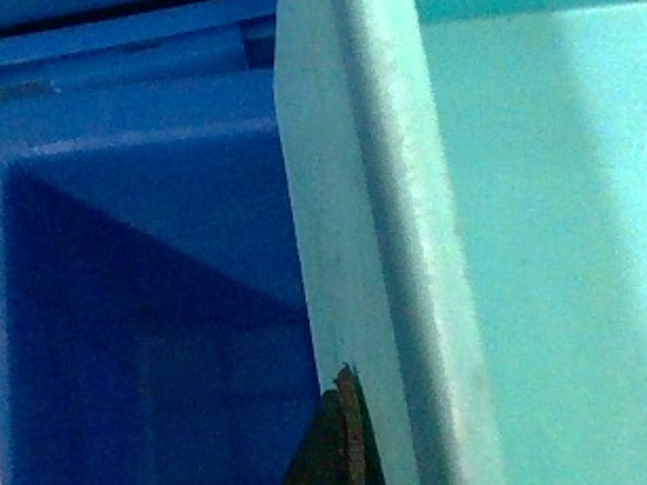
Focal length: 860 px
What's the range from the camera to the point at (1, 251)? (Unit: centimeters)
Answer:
~18.5 cm
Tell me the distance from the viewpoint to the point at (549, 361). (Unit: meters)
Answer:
~0.155 m
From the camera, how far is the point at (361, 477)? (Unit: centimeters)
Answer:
~8.2 cm
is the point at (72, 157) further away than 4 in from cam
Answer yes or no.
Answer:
yes
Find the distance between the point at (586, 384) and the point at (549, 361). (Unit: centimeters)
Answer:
~0.8 cm
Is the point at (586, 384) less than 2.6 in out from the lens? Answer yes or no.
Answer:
no
